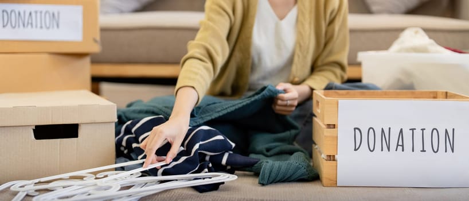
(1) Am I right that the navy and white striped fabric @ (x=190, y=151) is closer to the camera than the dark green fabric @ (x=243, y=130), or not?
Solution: Yes.
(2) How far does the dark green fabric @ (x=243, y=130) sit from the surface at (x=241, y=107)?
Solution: 127 millimeters.
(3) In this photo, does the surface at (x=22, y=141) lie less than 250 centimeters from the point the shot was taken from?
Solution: Yes.
